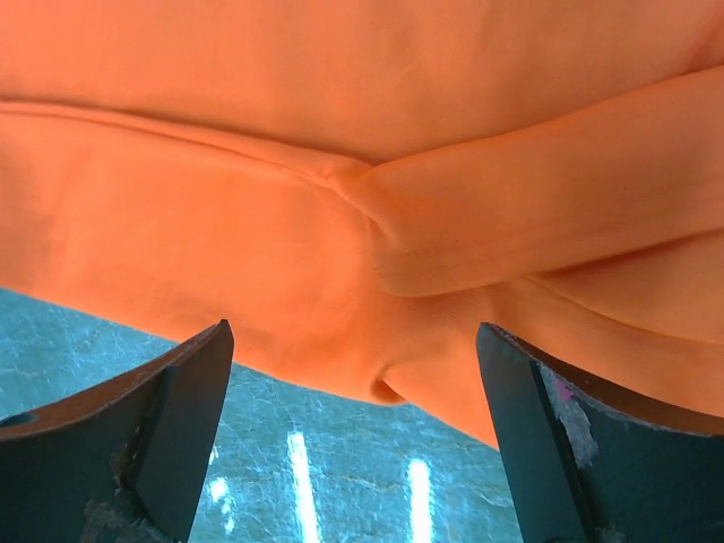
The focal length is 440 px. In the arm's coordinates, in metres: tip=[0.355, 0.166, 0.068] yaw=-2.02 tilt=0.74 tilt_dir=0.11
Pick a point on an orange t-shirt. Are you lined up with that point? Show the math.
Orange t-shirt: at (355, 180)
Spot straight below the gripper: (403, 294)
Gap right in the picture ≈ -0.022 m
Gap up in the picture ≈ 0.048 m
Picture right, in the arm's axes = (cos(yaw), sin(yaw)) = (cos(-2.02), sin(-2.02)) = (-0.434, -0.901)
Picture up, in the arm's axes = (-sin(yaw), cos(yaw)) = (0.901, -0.434)
Move = gap right * picture right + gap up * picture up = -0.022 * (-0.434, -0.901) + 0.048 * (0.901, -0.434) = (0.053, -0.001) m
New position = tip + move = (0.355, 0.166) + (0.053, -0.001) = (0.408, 0.165) m
Length of the move = sqrt(0.053^2 + (-0.001)^2) = 0.053 m
Lined up (within 0.02 m)? 0.053 >= 0.02, so no
